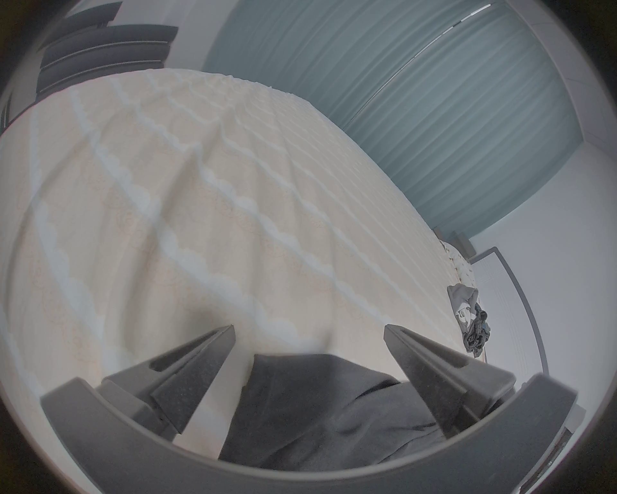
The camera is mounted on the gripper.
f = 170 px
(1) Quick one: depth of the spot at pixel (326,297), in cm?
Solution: 16.0
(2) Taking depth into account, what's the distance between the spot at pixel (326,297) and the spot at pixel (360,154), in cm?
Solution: 86.1
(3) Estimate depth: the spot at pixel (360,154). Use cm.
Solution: 78.7
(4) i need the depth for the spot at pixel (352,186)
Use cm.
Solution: 38.6
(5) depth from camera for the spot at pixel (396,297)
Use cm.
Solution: 24.8
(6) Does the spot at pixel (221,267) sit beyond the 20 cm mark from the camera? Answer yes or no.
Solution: no
